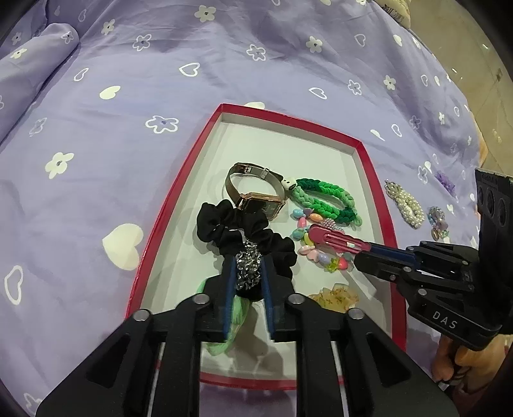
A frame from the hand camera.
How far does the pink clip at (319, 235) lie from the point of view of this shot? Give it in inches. About 6.4 inches.
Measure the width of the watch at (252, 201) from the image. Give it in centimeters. About 6.0 centimeters.
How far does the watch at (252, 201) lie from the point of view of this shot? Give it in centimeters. About 16.3 centimeters.
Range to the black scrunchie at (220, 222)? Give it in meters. About 0.150 meters.
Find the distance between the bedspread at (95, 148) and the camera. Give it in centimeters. About 17.0 centimeters.
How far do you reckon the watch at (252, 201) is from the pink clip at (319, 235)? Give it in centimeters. About 6.6 centimeters.
